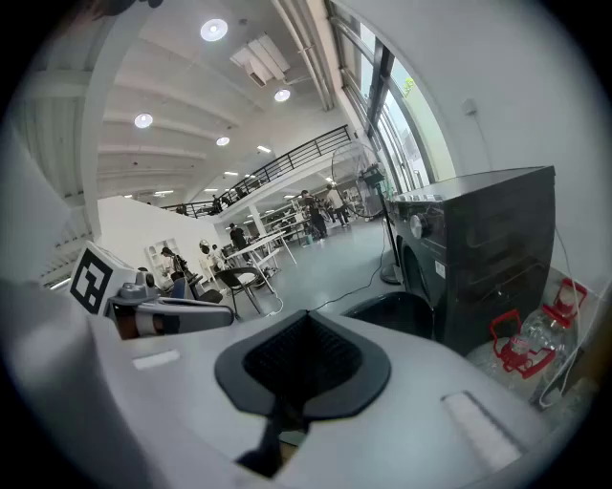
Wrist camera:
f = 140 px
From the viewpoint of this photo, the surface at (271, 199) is 14.5 ft away.
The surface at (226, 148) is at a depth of 12.1 ft.
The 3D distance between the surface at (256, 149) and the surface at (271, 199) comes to 5.4 ft.
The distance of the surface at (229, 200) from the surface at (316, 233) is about 10.3 ft.
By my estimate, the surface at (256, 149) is 12.8 ft from the camera.
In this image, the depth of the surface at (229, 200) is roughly 14.5 ft.
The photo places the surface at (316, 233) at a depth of 13.7 ft.
